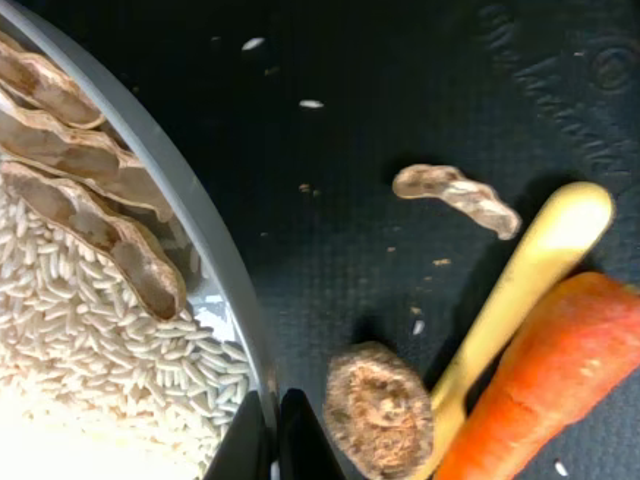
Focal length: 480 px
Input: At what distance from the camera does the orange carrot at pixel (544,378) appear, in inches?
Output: About 6.5 inches
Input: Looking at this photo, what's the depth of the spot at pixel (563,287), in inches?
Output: About 6.6 inches
